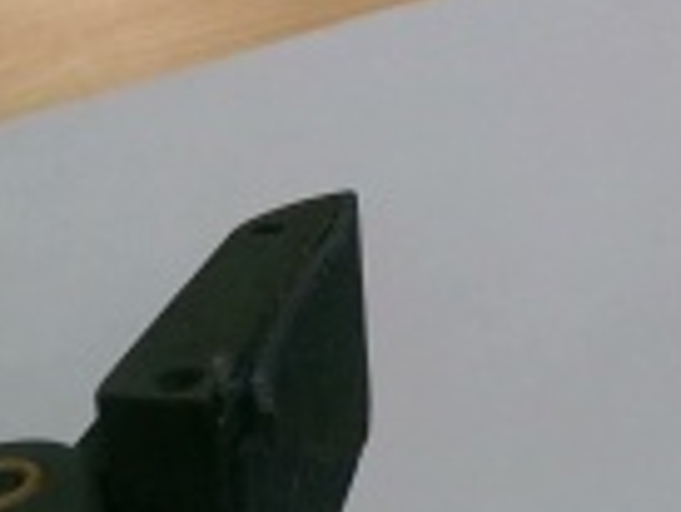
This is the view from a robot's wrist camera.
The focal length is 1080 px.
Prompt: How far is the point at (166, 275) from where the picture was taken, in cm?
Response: Approx. 34 centimeters

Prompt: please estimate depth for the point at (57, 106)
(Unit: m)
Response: Approx. 0.37 meters

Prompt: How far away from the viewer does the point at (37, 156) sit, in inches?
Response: Approx. 14 inches

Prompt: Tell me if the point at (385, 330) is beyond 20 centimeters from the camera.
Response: Yes

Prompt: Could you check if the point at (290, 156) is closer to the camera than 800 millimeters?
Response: Yes

